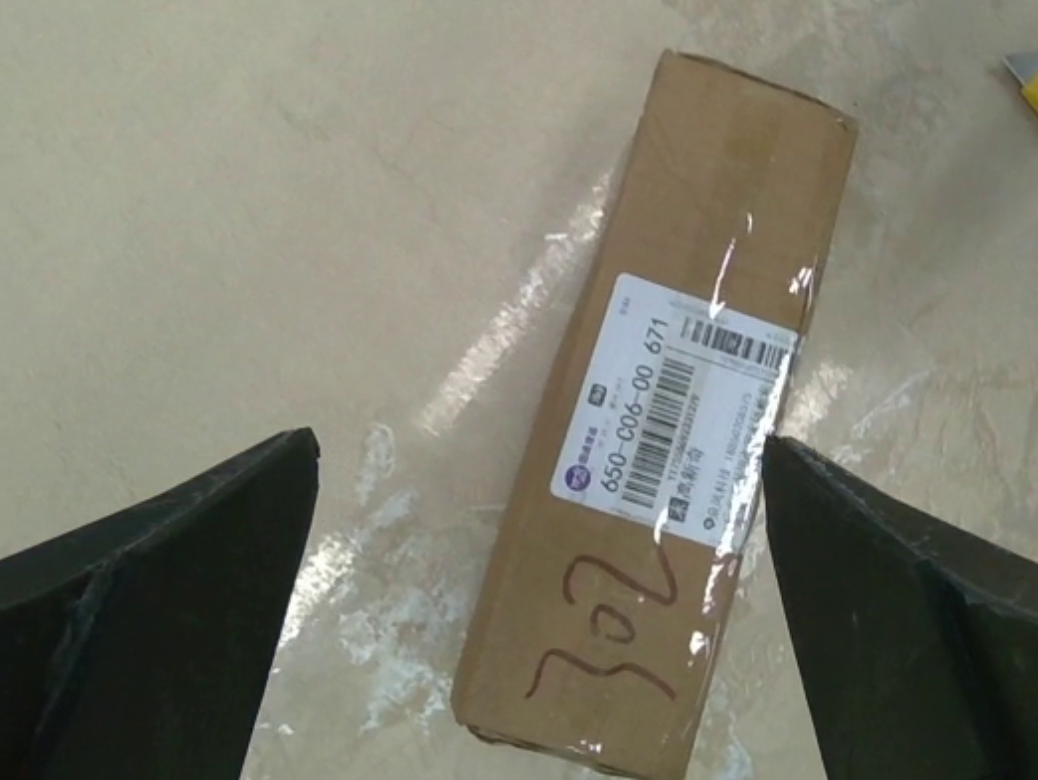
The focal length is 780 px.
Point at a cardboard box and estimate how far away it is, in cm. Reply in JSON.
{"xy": [613, 574], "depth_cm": 24.2}
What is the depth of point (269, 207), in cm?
32.0
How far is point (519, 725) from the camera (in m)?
0.234
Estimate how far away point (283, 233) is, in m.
0.319
